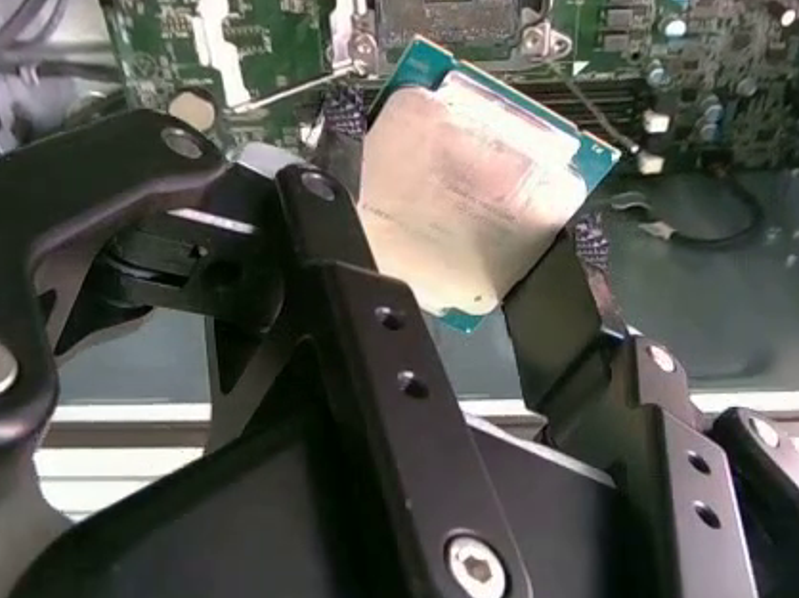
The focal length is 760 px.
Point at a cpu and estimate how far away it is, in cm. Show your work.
Position in the image: (475, 190)
Endpoints: (365, 138), (548, 245)
Span in pixels = sqrt((548 - 365)^2 + (245 - 138)^2) = 212 px
Physical span: about 4.1 cm
Depth = focal length * physical span / span in pixels = 760 * 4.1 / 212 = 14.7 cm
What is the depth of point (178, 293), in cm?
10.5
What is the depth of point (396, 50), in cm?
31.8
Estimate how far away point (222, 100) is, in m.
0.34
